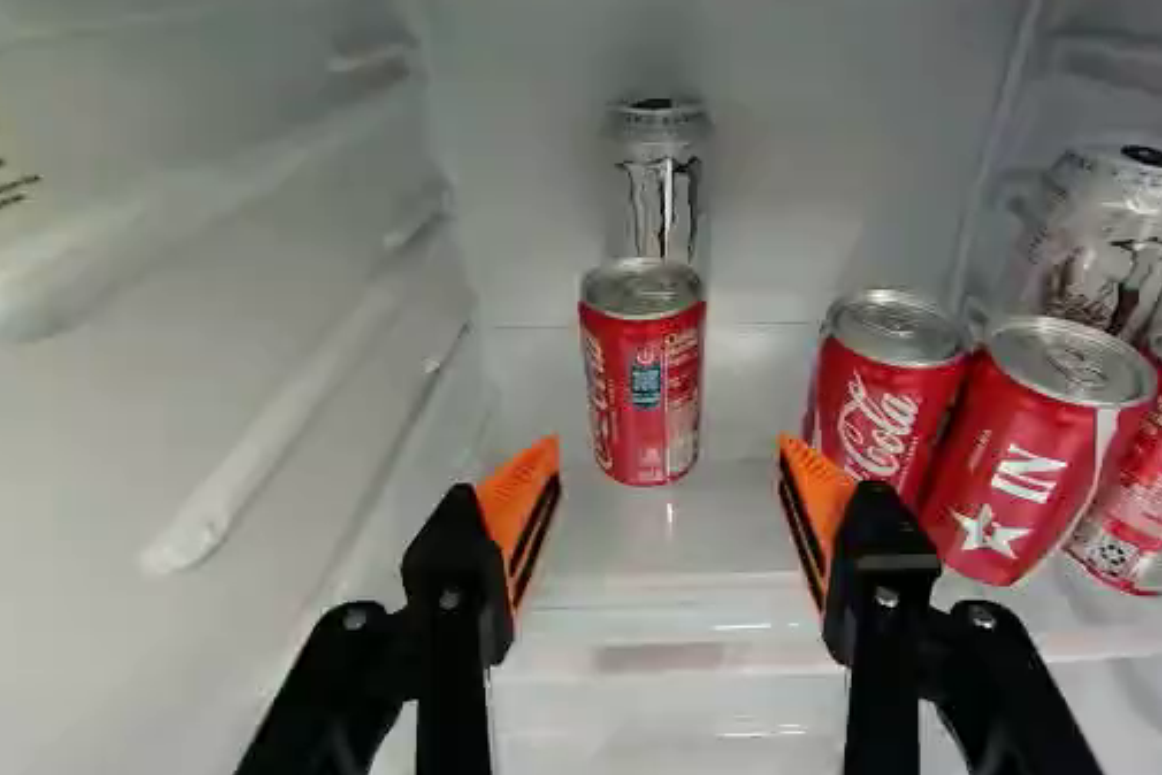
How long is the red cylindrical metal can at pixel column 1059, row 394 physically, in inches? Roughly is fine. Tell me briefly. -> 4 inches, roughly.
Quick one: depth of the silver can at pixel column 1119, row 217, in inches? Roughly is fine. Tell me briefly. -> Looks like 8 inches.
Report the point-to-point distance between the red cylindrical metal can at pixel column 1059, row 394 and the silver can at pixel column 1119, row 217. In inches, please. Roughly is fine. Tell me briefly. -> Straight line: 3 inches.
